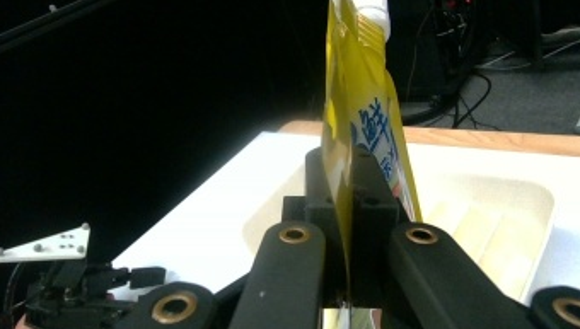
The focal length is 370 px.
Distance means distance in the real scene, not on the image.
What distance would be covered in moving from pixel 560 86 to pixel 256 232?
68.21 inches

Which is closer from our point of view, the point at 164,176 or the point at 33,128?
the point at 33,128

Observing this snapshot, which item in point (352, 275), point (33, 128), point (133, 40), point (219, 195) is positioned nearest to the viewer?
point (352, 275)

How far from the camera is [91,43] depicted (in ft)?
3.526

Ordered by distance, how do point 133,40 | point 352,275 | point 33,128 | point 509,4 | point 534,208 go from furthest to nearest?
point 509,4, point 133,40, point 33,128, point 534,208, point 352,275

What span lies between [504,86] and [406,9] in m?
0.648

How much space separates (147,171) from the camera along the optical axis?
1.232 metres

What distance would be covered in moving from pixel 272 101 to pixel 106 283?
1.204m

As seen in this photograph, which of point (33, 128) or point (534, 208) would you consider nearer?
point (534, 208)

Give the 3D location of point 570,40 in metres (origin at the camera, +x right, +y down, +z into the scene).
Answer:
(1.377, -0.612, 1.762)

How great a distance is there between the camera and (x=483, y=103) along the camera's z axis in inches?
65.53

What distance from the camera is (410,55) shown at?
1.615 m

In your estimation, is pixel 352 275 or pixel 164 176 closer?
pixel 352 275

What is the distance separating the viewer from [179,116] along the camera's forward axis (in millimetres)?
1288

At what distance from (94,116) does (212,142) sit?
0.408 m

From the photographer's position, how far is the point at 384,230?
3.08 inches

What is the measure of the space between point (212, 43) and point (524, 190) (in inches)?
49.41

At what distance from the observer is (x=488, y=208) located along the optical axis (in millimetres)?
288

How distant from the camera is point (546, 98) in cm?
151.6

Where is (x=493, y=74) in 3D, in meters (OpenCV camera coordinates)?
(1.032, -0.458, 1.836)

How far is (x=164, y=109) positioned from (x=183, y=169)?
21.8 centimetres

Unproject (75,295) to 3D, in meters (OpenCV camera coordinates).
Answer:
(-0.214, 0.132, 0.377)

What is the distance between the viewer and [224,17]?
1357 mm
